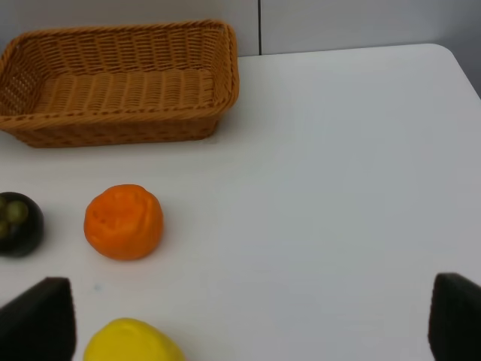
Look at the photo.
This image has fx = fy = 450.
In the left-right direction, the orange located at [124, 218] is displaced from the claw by 112 mm to the left.
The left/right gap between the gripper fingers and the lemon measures 89 mm to the left.
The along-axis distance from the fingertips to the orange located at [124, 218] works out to 283 mm.
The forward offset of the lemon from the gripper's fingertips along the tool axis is 177 mm.
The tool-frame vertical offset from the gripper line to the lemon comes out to 167 mm down.
